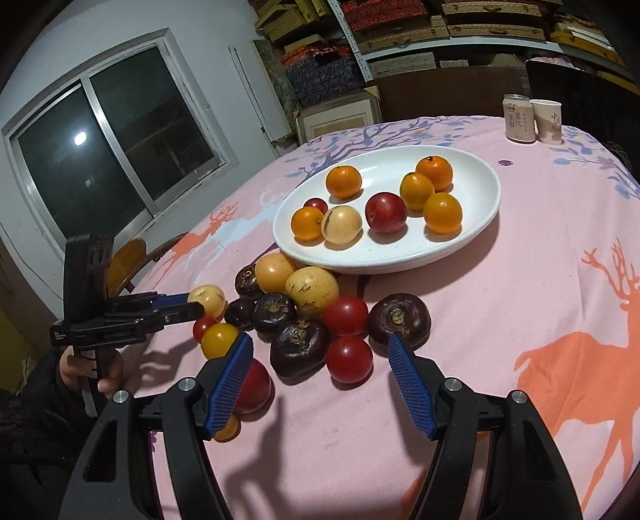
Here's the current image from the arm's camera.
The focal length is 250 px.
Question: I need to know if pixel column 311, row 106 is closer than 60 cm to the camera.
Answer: No.

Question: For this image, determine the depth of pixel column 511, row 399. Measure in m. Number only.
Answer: 0.061

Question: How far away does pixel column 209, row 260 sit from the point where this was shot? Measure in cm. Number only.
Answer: 34.8

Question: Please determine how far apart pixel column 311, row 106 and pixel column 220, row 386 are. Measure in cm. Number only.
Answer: 181.9

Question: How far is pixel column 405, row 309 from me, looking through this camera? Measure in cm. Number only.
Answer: 15.1

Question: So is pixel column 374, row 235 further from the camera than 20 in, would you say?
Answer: No.

